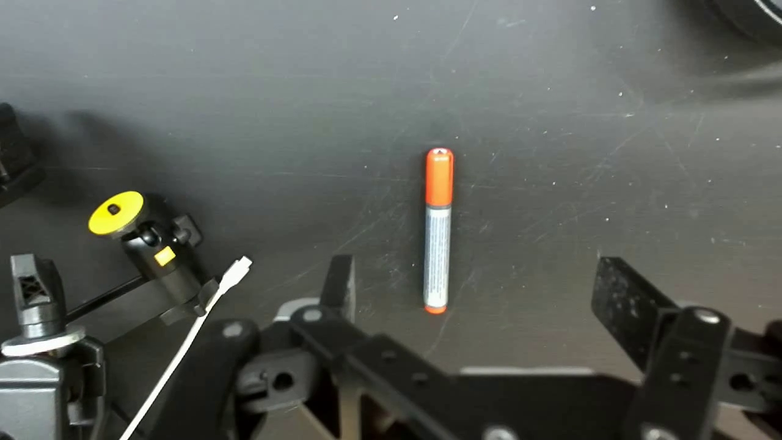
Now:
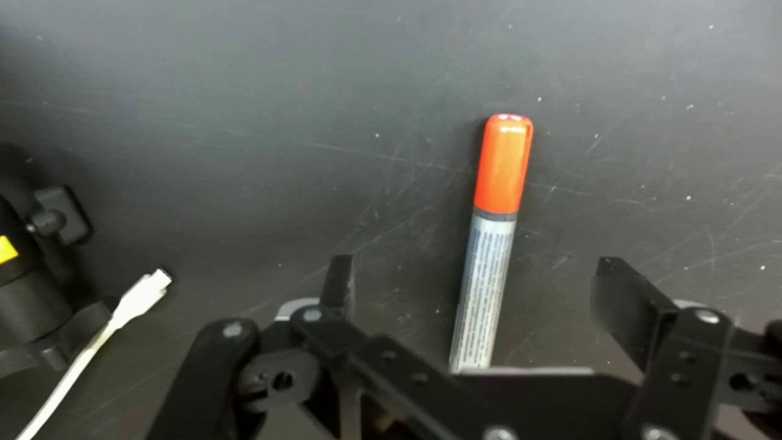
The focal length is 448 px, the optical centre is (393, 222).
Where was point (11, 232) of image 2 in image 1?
[168, 243]
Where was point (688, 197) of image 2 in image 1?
[553, 182]
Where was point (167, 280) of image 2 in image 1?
[249, 262]
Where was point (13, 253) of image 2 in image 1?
[173, 255]
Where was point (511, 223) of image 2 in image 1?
[448, 210]
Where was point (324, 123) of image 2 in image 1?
[334, 163]
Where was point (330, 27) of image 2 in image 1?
[333, 111]
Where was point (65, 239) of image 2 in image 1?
[191, 244]
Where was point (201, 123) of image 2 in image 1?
[263, 170]
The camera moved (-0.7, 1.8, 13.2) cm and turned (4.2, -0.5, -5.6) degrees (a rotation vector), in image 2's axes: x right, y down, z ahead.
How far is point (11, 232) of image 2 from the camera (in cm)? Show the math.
Same point in image 1: (168, 243)
Lens distortion: small
With the camera's turn undone = (168, 243) rotated by (-4.2, 0.5, 5.6) degrees = (169, 254)
Parallax in x = 169 - 11 = 158 px
Pixels from centre = 169 - 393 = -224 px
Depth = (focal length * move right - pixels from centre * move ahead) / parallax = (448 * (-0.7) - (-224) * 13.2) / 158 = (-313.6 - (-2956.8)) / 158 = 2643.2 / 158 = 16.7 cm
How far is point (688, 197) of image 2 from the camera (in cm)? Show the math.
Same point in image 1: (553, 182)
Lens distortion: small
With the camera's turn undone = (553, 182) rotated by (-4.2, 0.5, 5.6) degrees = (559, 231)
Parallax in x = 559 - 688 = -129 px
Pixels from centre = 559 - 393 = 166 px
Depth = (focal length * move right - pixels from centre * move ahead) / parallax = (448 * (-0.7) - 166 * 13.2) / (-129) = (-313.6 - 2191.2) / (-129) = -2504.8 / (-129) = 19.4 cm
